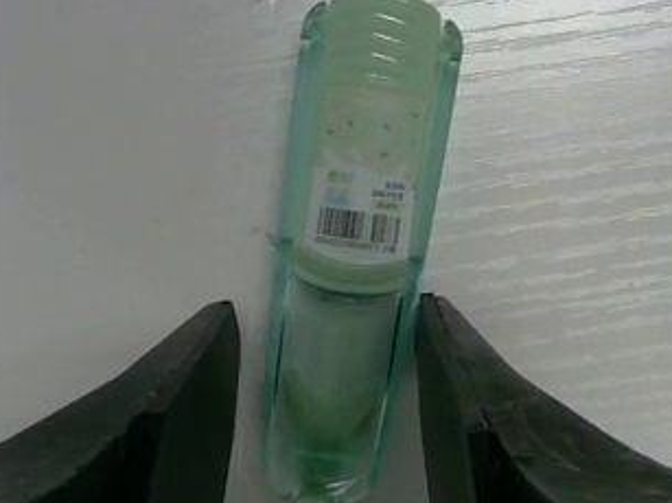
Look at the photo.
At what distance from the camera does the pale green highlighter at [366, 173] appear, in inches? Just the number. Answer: 5.5
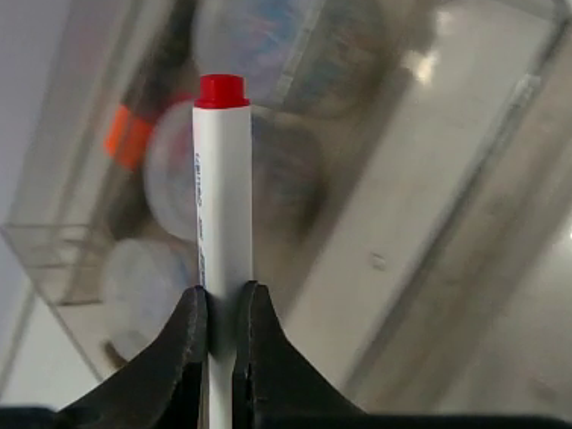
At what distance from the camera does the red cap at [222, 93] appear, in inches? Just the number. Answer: 5.2
